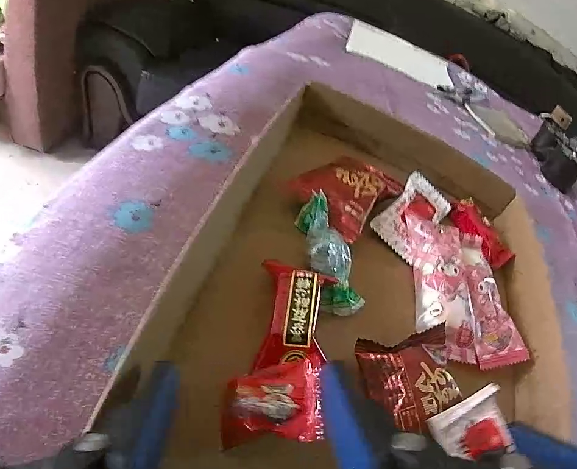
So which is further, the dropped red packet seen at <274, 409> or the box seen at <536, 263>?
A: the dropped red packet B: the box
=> B
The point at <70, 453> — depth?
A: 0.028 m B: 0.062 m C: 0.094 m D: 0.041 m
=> B
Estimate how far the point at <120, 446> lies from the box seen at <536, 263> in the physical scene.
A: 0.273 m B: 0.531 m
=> A
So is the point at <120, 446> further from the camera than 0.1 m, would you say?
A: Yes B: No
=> B
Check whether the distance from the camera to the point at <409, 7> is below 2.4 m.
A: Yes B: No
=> A
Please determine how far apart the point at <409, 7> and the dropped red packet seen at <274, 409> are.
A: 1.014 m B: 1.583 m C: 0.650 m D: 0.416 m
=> B
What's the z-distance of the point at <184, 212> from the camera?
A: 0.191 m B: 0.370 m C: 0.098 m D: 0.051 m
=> A
